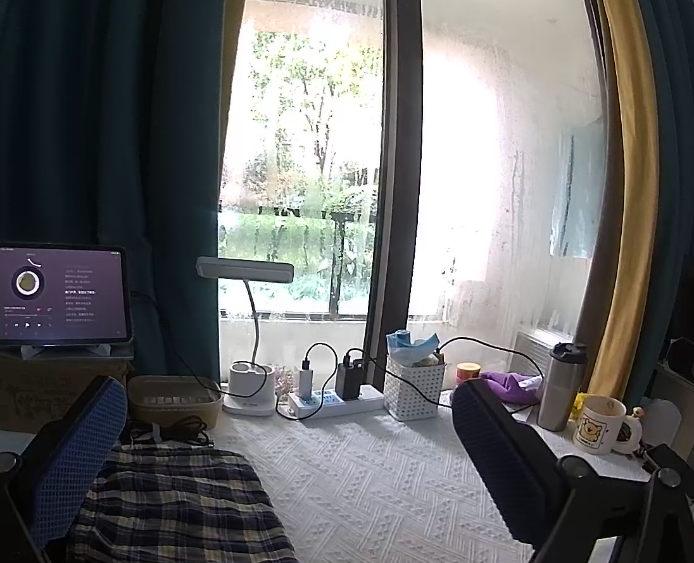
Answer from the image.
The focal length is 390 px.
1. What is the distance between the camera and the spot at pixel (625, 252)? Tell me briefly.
The spot at pixel (625, 252) sits about 33.0 in away.
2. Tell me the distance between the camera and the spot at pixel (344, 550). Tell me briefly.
Roughly 15.1 in from the viewpoint.
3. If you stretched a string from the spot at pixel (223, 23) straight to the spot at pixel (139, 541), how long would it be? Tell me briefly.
27.9 in or so.
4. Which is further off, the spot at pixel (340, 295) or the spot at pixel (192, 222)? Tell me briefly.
The spot at pixel (340, 295), it's more distant.
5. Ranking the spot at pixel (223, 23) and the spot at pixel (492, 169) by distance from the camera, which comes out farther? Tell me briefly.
The spot at pixel (492, 169) is farther.
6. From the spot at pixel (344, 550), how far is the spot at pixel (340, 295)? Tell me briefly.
My estimate is 21.6 in.
